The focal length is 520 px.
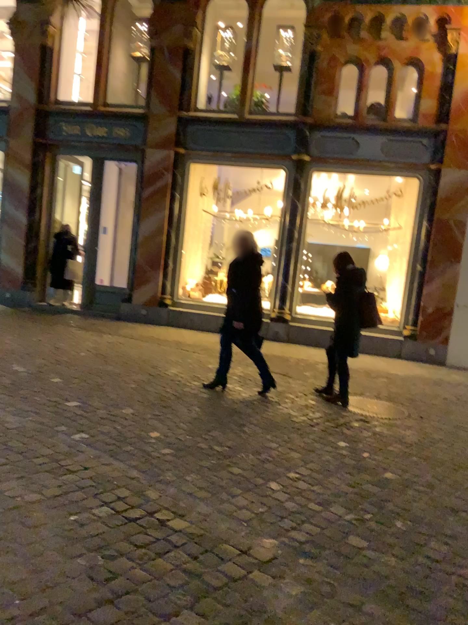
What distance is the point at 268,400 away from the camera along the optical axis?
187 inches

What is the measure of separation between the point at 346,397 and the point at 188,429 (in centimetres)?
182

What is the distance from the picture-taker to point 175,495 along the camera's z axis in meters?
2.78

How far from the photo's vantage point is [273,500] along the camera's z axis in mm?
2836

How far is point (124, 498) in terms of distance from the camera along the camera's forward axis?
2670 mm

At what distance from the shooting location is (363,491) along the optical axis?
3.05 m

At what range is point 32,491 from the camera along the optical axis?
104 inches

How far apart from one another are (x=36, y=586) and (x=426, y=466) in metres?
2.61

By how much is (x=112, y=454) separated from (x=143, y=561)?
1158 millimetres

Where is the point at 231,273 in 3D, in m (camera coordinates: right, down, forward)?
(-0.01, -0.30, 4.82)

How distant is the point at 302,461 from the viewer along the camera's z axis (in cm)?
341

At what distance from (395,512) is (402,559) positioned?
45cm

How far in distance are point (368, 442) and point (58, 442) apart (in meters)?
2.22

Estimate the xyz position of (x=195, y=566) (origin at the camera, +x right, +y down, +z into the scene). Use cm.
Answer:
(-16, 109, 216)

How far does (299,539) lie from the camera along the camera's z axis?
2469 millimetres

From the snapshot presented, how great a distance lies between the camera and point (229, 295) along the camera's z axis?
4805 millimetres

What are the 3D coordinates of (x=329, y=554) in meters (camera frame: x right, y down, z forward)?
(0.44, 1.14, 2.38)
